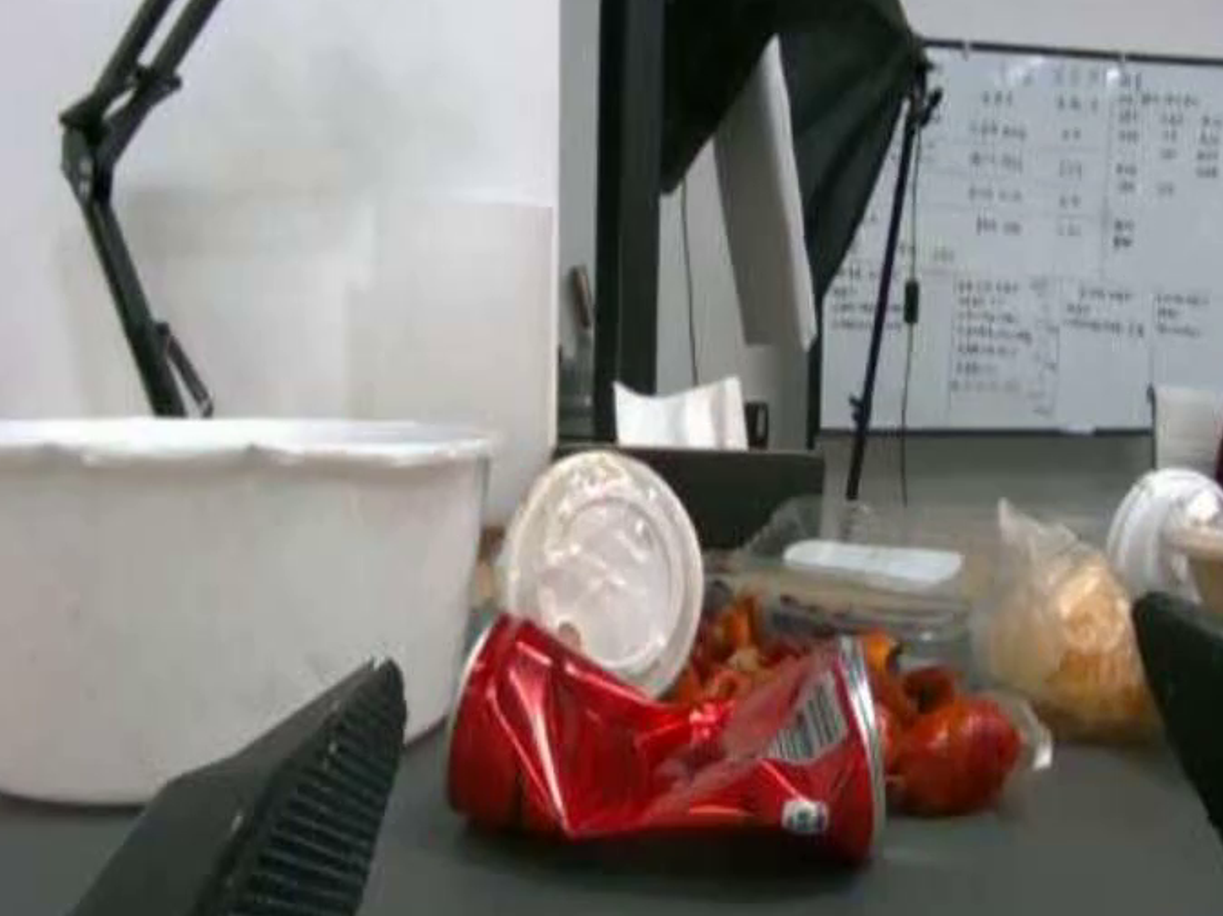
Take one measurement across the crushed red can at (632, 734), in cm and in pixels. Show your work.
Actual size ≈ 12.8 cm
Edge pixels: (452, 722), (881, 752)
Apparent size = √((881 − 452)² + (752 − 722)²) = 430 px
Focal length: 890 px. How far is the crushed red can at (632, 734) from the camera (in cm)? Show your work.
Distance = focal length × actual size ÷ apparent size = 890 × 12.8 ÷ 430 = 26.5 cm
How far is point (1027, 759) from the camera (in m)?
0.311
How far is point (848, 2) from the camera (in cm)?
135.3
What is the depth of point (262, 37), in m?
0.722
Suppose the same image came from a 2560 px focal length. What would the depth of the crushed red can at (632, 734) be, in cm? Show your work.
Distance = focal length × actual size ÷ apparent size = 2560 × 12.8 ÷ 430 = 76.2 cm
